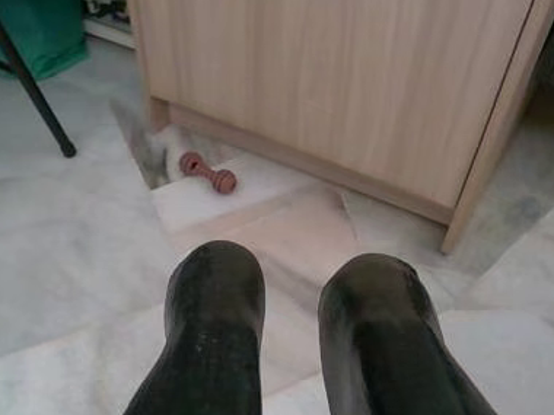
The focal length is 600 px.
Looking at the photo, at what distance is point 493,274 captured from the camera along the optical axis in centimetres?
86.4

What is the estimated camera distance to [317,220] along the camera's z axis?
927mm

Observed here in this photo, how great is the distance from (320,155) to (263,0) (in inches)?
9.23

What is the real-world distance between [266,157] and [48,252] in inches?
15.41

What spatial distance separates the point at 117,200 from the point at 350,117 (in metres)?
0.388

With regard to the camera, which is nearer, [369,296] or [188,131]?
[369,296]

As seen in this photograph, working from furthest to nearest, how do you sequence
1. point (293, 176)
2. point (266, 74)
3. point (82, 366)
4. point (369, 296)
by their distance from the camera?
point (293, 176), point (266, 74), point (82, 366), point (369, 296)

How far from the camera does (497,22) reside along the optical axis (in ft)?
2.145

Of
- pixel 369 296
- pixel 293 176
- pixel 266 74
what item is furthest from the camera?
pixel 293 176

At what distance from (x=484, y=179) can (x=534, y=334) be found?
0.725 feet

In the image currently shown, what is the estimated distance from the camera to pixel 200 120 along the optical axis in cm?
103.0

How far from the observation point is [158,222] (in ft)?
2.981

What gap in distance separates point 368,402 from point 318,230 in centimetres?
84.6

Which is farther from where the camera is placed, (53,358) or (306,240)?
(306,240)

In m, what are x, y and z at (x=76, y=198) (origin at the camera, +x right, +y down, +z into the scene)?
(-0.321, -0.013, 0.936)

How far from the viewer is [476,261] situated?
88.0cm

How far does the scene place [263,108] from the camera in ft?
2.949

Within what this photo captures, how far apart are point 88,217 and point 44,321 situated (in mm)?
195

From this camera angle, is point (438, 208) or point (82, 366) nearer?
point (82, 366)

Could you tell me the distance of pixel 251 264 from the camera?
104 mm

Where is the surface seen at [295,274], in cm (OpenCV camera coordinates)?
(2.6, 9.8, 84.8)

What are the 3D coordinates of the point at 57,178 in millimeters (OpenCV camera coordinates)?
(-363, -47, 968)

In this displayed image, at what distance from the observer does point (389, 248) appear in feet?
2.929
